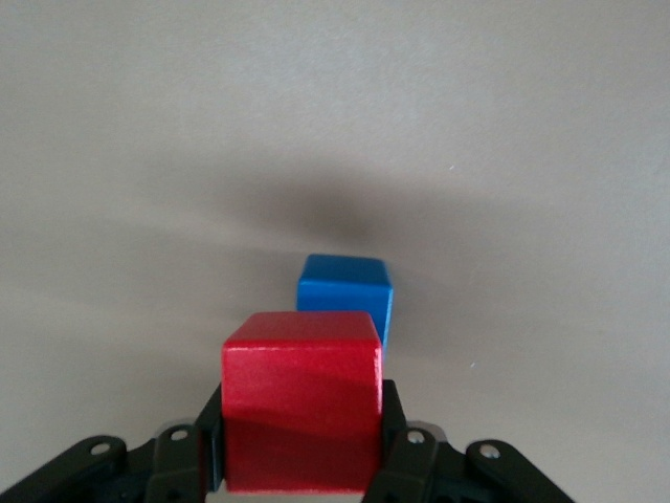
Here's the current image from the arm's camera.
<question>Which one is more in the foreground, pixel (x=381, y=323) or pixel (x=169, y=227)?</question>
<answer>pixel (x=381, y=323)</answer>
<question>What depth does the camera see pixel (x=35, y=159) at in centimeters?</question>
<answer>24.0 cm</answer>
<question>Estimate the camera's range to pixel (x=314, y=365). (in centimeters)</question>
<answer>12.7 cm</answer>
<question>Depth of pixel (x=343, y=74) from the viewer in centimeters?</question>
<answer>22.4 cm</answer>
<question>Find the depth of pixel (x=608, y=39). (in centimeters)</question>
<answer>21.6 cm</answer>
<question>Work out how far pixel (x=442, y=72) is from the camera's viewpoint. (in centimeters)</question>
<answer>22.3 cm</answer>
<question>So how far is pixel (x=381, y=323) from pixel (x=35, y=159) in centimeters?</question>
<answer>22.6 cm</answer>
